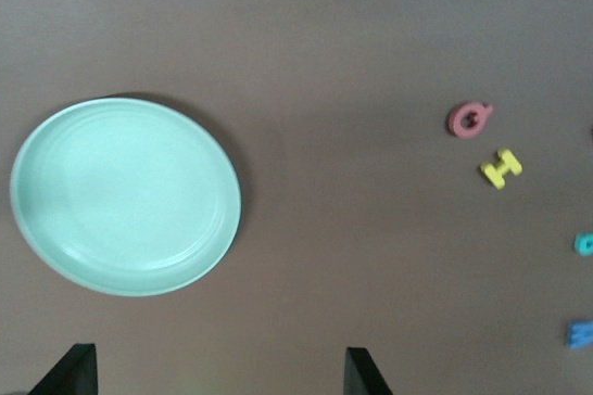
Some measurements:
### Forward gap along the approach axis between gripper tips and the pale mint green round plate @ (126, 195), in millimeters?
237 millimeters

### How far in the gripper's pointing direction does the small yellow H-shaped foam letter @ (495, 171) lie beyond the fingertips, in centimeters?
26.3 centimeters

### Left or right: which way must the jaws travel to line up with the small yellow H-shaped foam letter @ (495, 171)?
Right

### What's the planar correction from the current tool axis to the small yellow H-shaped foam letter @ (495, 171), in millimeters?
257 millimeters right; 76 millimeters up

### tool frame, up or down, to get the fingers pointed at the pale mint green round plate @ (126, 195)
Up

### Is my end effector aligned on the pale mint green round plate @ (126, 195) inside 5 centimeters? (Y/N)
N

